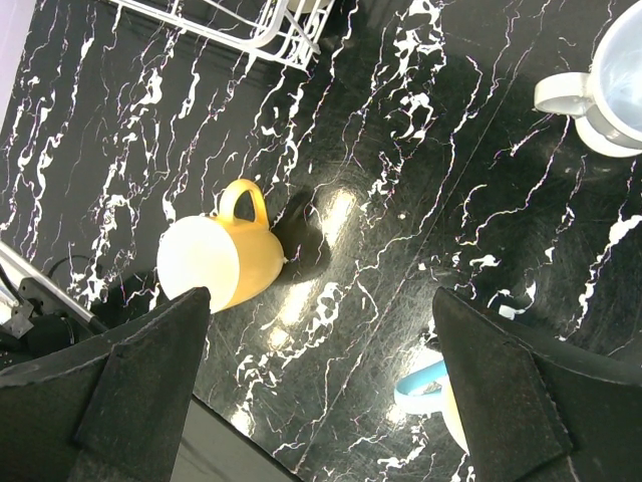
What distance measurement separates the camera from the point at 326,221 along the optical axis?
1.259 feet

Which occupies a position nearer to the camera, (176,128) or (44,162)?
(176,128)

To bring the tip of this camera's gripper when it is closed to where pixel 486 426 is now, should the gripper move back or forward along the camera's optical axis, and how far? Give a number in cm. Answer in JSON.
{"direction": "back", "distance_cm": 4.7}

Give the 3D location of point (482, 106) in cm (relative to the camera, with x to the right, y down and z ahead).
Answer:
(13.3, -11.7, 33.0)

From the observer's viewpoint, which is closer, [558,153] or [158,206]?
[558,153]

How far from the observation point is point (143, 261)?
46.8 cm

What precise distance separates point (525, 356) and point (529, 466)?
0.89 inches

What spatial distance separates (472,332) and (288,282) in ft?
0.989

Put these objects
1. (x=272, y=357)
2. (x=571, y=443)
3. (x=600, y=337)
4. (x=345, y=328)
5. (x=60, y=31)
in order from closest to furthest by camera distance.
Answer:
(x=571, y=443)
(x=600, y=337)
(x=345, y=328)
(x=272, y=357)
(x=60, y=31)

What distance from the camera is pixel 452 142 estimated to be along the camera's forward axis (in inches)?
13.37

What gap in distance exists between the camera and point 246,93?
40.9 centimetres

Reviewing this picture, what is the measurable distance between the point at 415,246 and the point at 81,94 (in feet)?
1.495

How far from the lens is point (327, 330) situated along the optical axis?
15.30 inches

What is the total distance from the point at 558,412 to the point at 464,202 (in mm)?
287

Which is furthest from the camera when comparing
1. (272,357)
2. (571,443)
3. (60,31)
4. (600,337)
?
(60,31)

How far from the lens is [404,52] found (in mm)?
350

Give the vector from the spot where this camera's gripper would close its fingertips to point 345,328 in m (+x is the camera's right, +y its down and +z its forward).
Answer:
(0.022, 0.062, 0.233)

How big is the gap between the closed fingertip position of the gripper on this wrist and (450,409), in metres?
0.155

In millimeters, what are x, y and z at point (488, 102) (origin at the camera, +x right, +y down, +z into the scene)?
(137, -120, 328)

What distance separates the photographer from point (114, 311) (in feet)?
1.606

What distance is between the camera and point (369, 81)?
36.3cm

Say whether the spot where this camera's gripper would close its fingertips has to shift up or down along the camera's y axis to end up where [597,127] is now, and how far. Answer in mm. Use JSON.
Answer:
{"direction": "up", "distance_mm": 96}

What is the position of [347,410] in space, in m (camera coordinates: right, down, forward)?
(0.022, 0.162, 0.385)

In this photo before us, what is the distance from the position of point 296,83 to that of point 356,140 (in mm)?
86

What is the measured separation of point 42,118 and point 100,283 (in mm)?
238

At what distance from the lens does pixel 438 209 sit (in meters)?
0.346

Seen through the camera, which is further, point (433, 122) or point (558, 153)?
point (433, 122)
